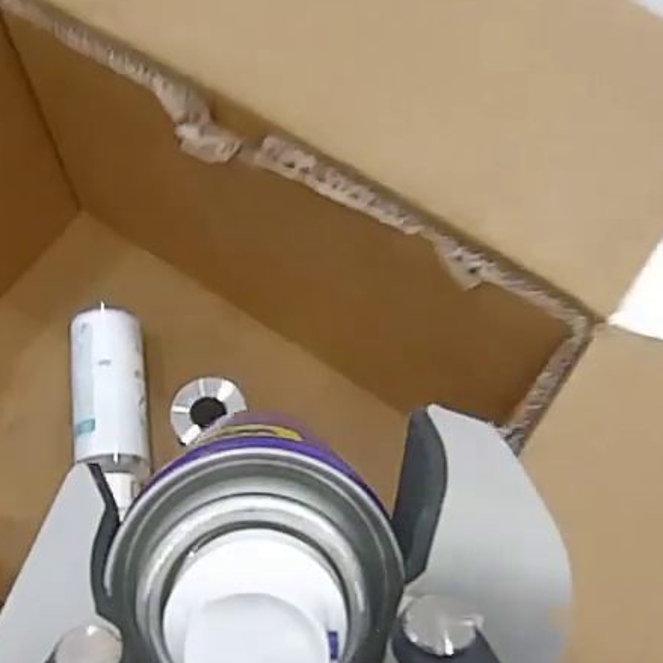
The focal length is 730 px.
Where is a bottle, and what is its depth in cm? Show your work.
Position in the image: (109, 381)
Edge pixels: (71, 410), (145, 407)
Span in the image = √((145 - 71)² + (410 - 407)²) = 74 px
True span ≈ 3.7 cm
Distance = focal length × true span / span in the image = 730 × 3.7 / 74 = 36.5 cm
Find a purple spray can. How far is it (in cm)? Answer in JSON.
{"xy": [254, 562], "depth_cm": 9.0}
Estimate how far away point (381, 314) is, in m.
0.34
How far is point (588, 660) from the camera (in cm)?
20.3
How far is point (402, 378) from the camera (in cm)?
37.6
